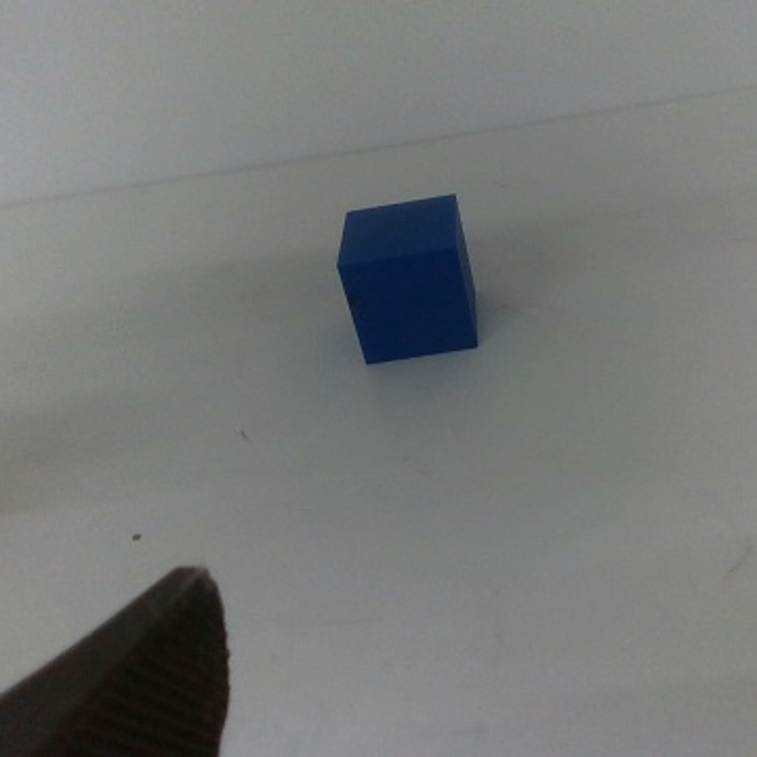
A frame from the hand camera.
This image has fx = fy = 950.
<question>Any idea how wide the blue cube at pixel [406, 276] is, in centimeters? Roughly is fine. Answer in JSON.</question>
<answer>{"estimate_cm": 5}</answer>
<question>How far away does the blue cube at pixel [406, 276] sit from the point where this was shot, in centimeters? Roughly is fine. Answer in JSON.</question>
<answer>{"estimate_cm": 40}</answer>
